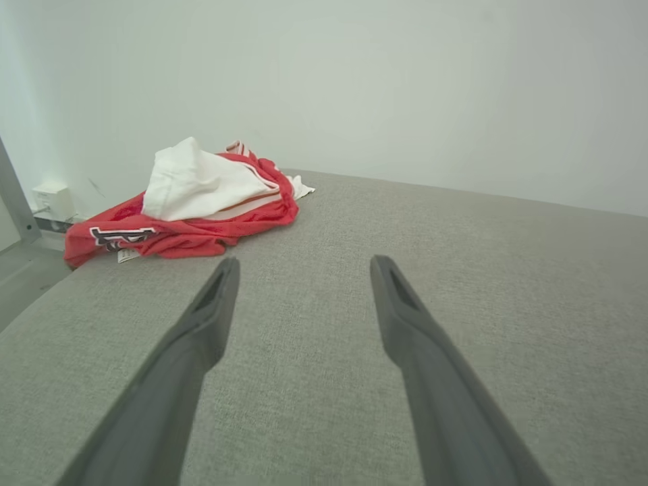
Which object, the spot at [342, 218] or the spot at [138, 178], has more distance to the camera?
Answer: the spot at [138, 178]
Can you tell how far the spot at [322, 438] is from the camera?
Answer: approximately 184 mm
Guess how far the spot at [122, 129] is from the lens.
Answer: approximately 742 mm
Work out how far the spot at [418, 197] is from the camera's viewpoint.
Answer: approximately 448 mm
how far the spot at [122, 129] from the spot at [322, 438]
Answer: approximately 828 mm
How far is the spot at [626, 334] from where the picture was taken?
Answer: approximately 249 mm
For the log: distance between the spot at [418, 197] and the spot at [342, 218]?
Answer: approximately 133 mm
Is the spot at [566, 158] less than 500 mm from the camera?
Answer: no
